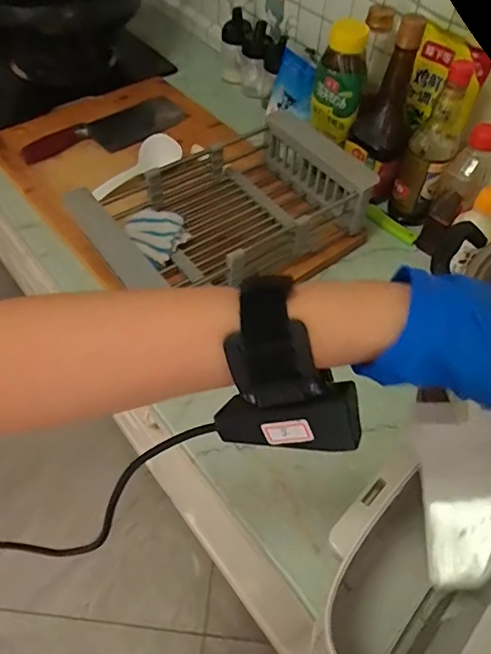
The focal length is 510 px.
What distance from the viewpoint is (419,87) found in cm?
73.3

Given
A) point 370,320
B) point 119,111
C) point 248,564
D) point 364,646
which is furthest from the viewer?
point 248,564

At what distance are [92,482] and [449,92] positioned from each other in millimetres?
1227

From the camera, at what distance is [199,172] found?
738mm

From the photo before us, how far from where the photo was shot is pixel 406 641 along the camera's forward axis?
17.89 inches

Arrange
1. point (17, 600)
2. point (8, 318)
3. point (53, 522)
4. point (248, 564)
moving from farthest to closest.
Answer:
1. point (53, 522)
2. point (17, 600)
3. point (248, 564)
4. point (8, 318)

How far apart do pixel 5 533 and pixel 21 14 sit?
3.870ft

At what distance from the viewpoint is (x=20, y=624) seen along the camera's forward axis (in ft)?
3.913

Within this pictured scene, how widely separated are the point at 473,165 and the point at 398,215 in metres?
0.158

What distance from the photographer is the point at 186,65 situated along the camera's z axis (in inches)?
41.21

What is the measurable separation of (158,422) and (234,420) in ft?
1.972

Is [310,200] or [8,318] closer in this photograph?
[8,318]

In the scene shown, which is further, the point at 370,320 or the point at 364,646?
the point at 364,646

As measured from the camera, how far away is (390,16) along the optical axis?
27.76 inches

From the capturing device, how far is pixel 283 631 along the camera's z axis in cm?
100.9

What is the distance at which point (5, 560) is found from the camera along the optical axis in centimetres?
123.3

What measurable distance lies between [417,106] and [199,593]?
44.66 inches

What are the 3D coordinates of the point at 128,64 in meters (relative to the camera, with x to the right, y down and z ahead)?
(-0.240, -0.539, 1.045)

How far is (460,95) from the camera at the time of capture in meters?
0.653

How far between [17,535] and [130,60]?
1169 millimetres

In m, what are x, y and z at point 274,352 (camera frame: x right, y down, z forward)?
(0.012, 0.010, 0.209)

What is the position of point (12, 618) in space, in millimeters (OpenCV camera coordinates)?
(-548, 685, 1195)

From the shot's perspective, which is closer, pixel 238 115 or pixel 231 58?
pixel 231 58
